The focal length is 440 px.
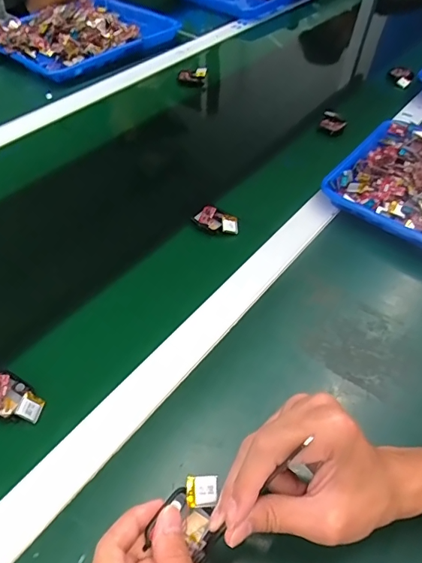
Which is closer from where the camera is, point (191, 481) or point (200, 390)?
point (191, 481)

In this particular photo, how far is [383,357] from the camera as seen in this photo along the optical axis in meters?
0.439

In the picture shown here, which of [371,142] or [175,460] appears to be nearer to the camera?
[175,460]

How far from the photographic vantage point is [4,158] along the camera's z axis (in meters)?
1.187

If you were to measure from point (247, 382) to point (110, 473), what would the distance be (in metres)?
0.147

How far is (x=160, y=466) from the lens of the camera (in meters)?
0.353

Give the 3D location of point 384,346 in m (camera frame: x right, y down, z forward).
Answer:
(0.176, 0.066, 0.448)

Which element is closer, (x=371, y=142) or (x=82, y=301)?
(x=371, y=142)

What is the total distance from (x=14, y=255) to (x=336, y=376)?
116.8 cm

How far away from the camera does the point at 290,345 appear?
44.0 centimetres

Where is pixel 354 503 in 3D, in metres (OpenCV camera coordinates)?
(0.086, 0.134, 0.262)

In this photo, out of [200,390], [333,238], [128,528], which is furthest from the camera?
[333,238]

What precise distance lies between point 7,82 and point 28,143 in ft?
1.387

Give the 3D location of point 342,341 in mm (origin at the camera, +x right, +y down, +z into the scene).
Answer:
(132, 61, 447)

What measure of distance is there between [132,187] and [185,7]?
1.712ft

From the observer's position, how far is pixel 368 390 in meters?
0.415

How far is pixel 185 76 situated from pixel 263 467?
74.2 centimetres

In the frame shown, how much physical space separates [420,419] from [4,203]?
3.932 ft

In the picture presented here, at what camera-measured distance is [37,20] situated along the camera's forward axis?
0.842 metres

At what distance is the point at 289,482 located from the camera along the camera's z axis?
28.9cm

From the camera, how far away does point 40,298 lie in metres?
1.415

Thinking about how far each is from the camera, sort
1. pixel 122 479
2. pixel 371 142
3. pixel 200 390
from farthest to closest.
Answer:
pixel 371 142
pixel 200 390
pixel 122 479

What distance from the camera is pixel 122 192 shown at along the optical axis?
4.506 feet
